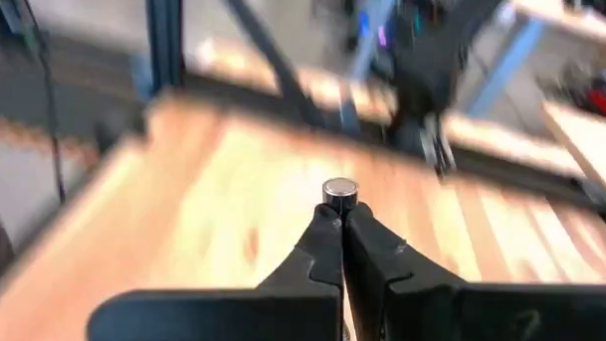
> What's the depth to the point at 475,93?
195.0 centimeters.
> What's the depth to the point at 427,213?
41.9 centimeters.
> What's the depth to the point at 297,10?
271.1 centimeters.
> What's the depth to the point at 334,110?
48.9 centimeters.
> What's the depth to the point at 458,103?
223.1 centimeters.
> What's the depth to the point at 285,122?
47.1 centimeters.
